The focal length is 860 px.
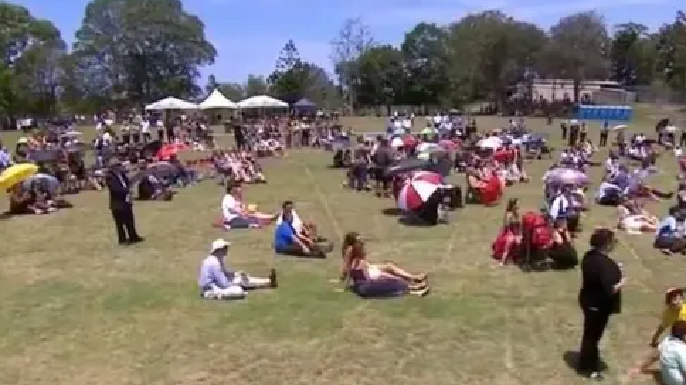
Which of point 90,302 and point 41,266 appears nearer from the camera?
point 90,302

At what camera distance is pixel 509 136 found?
117 ft

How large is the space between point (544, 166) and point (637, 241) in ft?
52.2

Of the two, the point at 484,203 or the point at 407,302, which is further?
the point at 484,203

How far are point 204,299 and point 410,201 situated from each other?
24.8 feet

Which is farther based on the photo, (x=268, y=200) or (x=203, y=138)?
(x=203, y=138)

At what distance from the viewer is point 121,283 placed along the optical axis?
13239mm

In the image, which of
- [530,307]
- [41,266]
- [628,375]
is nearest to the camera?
[628,375]

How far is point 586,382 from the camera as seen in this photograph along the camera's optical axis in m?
8.95

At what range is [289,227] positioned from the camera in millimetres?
15401

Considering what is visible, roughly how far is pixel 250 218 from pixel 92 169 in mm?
9714

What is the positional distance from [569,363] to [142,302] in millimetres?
5861

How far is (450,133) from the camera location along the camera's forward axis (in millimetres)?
40264

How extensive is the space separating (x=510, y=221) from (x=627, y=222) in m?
4.44

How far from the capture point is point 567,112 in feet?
254

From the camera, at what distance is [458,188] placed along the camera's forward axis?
2154 cm

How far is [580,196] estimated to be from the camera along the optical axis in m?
20.3

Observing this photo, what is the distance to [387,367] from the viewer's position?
30.8 ft

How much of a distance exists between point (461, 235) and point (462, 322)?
6435mm

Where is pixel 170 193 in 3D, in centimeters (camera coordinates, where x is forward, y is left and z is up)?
(2359, 474, -2)

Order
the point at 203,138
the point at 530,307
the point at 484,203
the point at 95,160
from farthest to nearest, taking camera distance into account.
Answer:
the point at 203,138 → the point at 95,160 → the point at 484,203 → the point at 530,307

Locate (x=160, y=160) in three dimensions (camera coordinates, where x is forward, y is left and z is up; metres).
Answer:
(26.99, 5.74, 1.00)

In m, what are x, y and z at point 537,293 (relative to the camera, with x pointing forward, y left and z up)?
(12.65, -2.81, -1.46)
